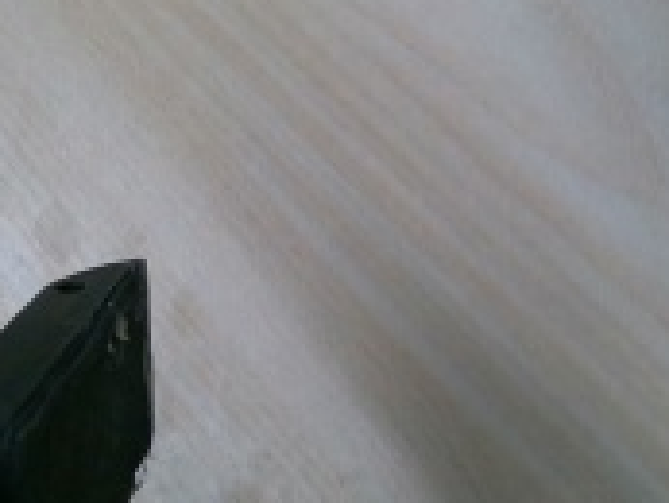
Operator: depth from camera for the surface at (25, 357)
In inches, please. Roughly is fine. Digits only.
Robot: 3
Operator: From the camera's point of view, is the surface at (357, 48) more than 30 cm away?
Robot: No
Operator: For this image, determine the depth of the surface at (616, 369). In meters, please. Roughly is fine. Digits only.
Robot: 0.14
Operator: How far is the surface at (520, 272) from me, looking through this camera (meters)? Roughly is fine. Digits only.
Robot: 0.14
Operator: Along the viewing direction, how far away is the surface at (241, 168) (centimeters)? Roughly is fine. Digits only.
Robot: 15
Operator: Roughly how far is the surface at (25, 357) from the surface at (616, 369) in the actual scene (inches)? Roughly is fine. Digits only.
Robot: 4
